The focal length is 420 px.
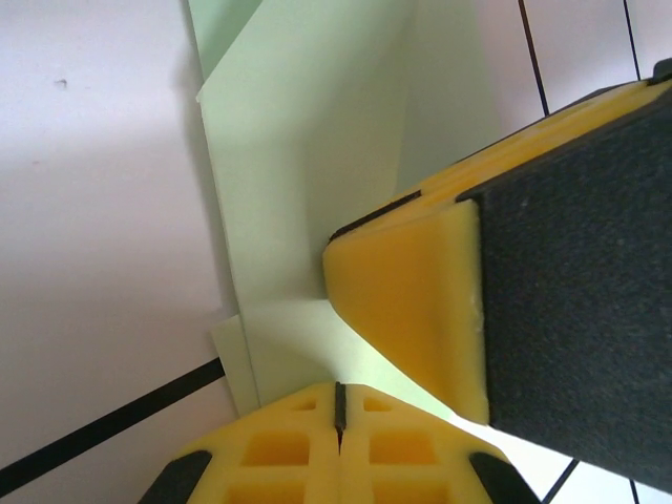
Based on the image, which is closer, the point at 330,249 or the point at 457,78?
the point at 330,249

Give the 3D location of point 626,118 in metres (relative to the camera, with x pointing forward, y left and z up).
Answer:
(0.049, -0.035, 0.016)

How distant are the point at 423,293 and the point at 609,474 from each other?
171mm

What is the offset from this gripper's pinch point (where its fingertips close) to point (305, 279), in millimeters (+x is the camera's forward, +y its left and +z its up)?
(1, 8, 28)

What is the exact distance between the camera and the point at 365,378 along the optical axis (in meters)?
0.104

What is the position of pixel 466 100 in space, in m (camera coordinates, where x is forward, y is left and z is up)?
(0.132, -0.042, 0.049)

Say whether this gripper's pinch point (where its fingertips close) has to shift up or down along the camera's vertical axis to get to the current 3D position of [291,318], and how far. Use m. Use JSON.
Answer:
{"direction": "up", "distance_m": 0.020}

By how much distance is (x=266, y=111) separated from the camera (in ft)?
0.300

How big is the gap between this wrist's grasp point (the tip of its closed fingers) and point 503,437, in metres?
0.071

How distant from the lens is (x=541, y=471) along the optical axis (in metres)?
0.144

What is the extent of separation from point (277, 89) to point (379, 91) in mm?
31

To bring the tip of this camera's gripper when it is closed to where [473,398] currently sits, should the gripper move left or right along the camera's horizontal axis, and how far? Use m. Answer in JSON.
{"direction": "right", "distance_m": 0.019}

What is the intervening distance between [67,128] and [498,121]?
0.412 feet

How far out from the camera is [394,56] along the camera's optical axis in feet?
0.375

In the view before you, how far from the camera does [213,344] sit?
82mm

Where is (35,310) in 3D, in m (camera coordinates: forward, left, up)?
(0.066, 0.048, -0.009)

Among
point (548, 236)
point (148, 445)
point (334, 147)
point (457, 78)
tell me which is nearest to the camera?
point (548, 236)

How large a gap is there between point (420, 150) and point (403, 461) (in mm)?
81

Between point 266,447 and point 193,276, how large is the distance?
3.4cm

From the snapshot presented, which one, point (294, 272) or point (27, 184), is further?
point (294, 272)

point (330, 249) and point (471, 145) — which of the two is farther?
point (471, 145)

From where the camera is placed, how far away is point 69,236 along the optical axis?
70 millimetres

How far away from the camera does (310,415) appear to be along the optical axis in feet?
0.250

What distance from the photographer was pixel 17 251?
0.215 ft

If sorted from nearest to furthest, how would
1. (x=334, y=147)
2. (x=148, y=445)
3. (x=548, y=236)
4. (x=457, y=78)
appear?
1. (x=548, y=236)
2. (x=148, y=445)
3. (x=334, y=147)
4. (x=457, y=78)

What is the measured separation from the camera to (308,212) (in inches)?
3.79
